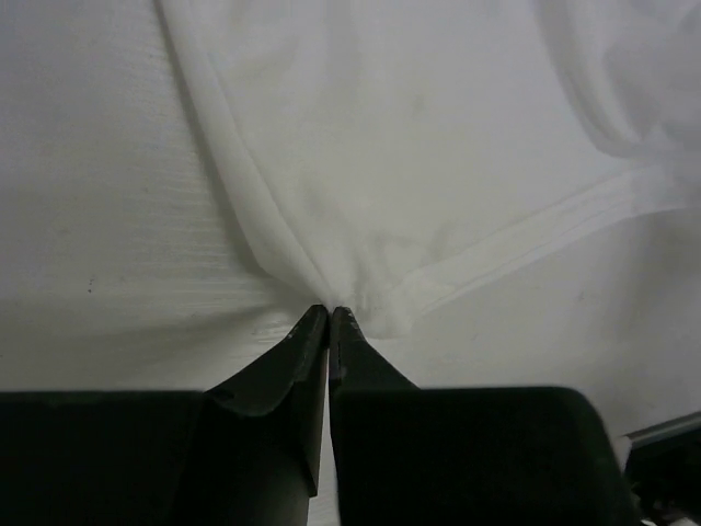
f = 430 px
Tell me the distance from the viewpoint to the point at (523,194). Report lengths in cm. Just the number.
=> 20.8
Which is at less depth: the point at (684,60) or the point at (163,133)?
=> point at (163,133)
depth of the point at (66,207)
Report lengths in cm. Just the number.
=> 12.1
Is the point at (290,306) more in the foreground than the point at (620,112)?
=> Yes.
